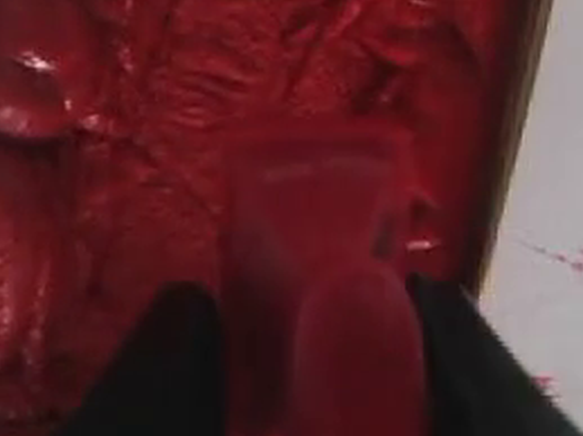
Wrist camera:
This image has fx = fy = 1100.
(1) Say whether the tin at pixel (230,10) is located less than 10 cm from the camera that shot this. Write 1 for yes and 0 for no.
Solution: 0
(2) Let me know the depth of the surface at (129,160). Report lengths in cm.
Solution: 16.9
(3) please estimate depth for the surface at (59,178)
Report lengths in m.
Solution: 0.168
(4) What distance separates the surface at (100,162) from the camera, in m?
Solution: 0.169
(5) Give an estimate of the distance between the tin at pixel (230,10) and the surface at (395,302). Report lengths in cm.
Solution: 7.7
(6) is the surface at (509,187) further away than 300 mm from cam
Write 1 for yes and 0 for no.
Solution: 0
